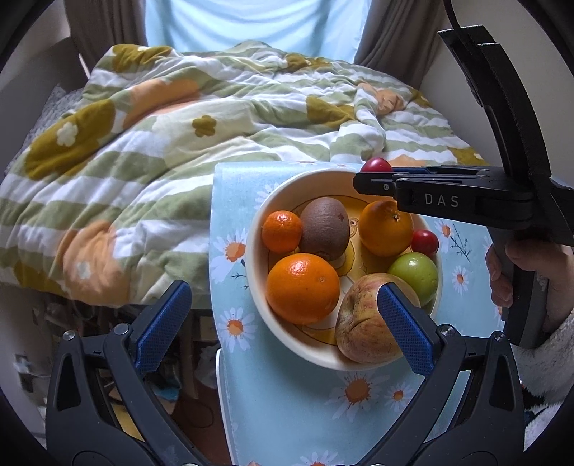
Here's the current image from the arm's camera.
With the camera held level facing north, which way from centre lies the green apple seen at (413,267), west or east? east
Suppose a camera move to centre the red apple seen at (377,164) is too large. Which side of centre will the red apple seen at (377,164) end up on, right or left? left
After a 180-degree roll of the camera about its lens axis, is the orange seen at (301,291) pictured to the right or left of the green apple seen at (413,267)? right
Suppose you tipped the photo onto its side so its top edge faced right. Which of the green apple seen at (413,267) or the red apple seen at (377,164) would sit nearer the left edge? the green apple
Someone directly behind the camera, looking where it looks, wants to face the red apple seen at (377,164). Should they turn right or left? right
